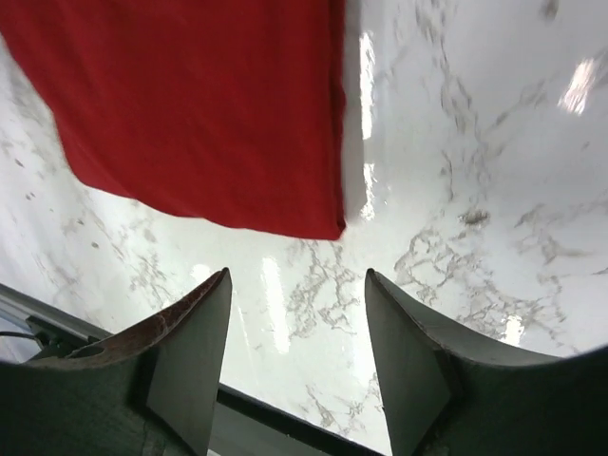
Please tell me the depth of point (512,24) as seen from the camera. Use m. Looks like 0.131 metres.
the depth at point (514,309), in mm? Roughly 183 millimetres.
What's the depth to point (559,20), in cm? It's 12.4 centimetres away.
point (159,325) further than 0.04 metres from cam yes
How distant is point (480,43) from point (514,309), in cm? Roughly 12.5 centimetres in a straight line.
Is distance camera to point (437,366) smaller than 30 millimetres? no
